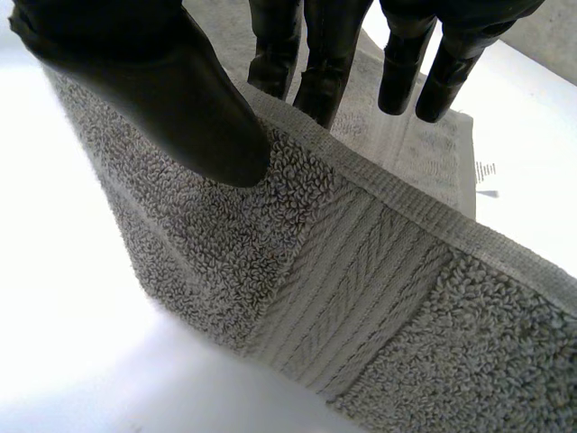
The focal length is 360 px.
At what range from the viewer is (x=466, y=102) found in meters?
0.411

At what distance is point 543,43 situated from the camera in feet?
1.900

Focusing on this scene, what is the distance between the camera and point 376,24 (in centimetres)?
49.4

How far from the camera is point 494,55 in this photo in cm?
55.3

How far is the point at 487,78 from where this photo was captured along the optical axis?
1.575ft

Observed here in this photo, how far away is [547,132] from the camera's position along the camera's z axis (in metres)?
0.417

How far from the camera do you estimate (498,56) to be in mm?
557
